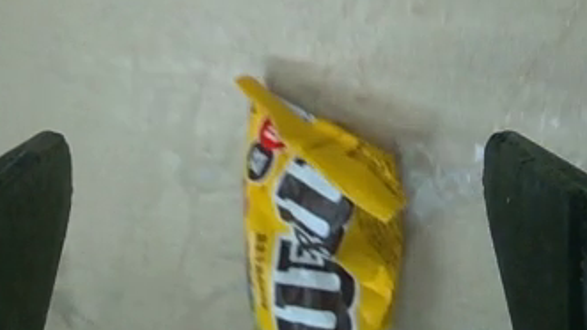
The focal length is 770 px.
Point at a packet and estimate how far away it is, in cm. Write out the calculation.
Position in the image: (325, 197)
Edges: (248, 271), (399, 263)
Span in the image = √((399 − 248)² + (271 − 263)²) = 151 px
True span ≈ 4.6 cm
Distance from the camera = focal length × true span / span in the image = 770 × 4.6 / 151 = 23.5 cm
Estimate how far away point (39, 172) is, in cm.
12.8
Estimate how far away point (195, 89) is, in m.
0.260
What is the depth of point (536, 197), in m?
0.119
